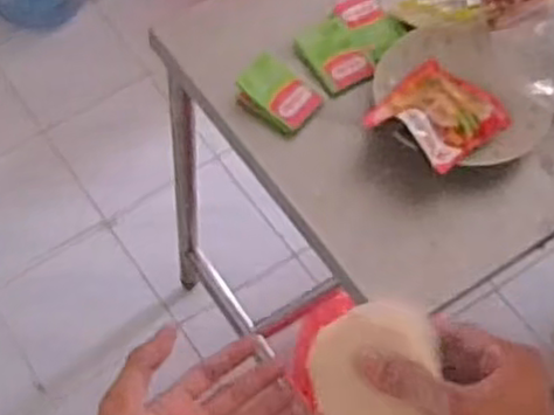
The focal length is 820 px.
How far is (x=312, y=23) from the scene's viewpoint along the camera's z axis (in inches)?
41.09

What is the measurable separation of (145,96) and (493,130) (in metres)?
1.110

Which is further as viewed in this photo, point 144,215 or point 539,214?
point 144,215

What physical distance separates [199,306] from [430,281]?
88.0 centimetres

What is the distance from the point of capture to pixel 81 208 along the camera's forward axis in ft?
5.900

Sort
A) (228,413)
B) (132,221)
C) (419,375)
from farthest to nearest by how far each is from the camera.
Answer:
1. (132,221)
2. (228,413)
3. (419,375)

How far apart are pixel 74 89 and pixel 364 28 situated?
1061 mm

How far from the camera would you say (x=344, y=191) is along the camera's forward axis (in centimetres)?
93.9

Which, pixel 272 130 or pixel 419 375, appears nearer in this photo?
pixel 419 375

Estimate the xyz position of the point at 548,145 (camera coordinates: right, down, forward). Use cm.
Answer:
(30.8, -7.0, 98.4)

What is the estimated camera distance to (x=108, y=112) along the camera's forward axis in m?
1.899

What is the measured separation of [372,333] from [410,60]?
22.70 inches

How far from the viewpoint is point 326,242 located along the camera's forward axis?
90.1 centimetres

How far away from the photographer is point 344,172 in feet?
3.154

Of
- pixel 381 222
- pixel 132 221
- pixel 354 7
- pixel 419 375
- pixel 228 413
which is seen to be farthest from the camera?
pixel 132 221

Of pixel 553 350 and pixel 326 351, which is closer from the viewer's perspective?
pixel 326 351

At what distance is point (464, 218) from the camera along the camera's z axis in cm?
95.8

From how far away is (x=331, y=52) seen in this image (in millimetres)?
1017

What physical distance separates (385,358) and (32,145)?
1502 millimetres

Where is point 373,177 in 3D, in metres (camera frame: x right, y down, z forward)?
(0.107, -0.034, 0.941)

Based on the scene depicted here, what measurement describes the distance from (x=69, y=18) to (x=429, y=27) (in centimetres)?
125.6

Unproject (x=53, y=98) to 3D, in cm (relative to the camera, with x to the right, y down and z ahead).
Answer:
(-52.7, -25.7, 189.8)

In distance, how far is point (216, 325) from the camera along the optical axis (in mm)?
1701
